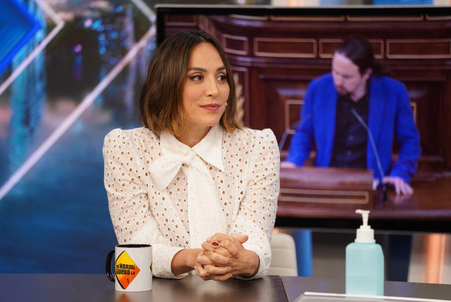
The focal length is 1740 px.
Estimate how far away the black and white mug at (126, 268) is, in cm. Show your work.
Opposite edges: (129, 244), (129, 292)
Real size ≈ 8.8 cm
Apparent size = 292 - 244 = 48 px
Depth = focal length · real size / apparent size = 1740 · 8.8 / 48 = 319.0 cm
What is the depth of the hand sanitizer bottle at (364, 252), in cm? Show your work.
Opposite edges: (364, 210), (364, 295)
Real size ≈ 15.0 cm
Apparent size = 295 - 210 = 85 px
Depth = focal length · real size / apparent size = 1740 · 15.0 / 85 = 307.1 cm
